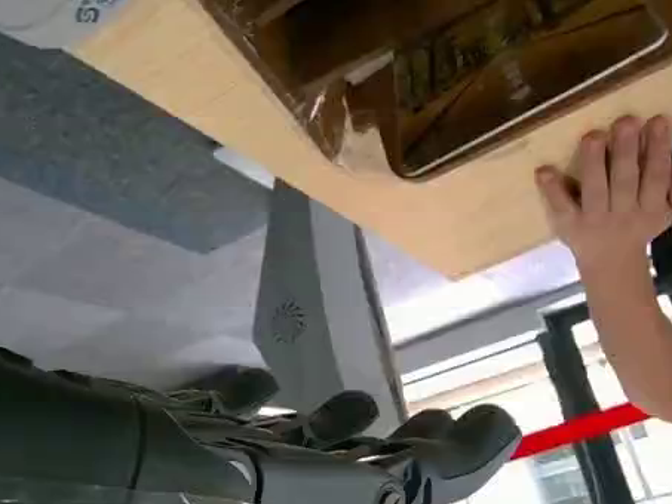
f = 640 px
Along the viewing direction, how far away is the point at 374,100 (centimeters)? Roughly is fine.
Approx. 20 cm
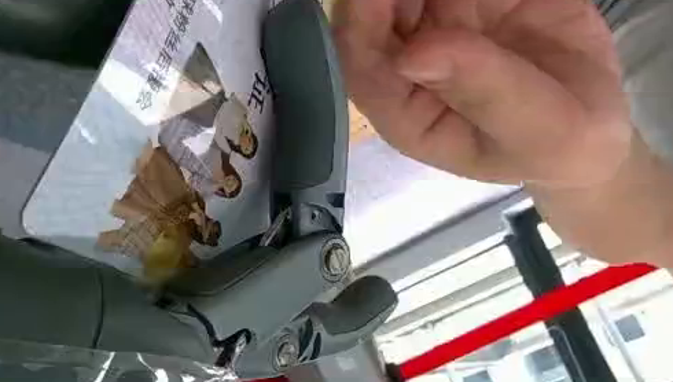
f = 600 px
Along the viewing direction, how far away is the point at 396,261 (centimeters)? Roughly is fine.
Approx. 374 cm
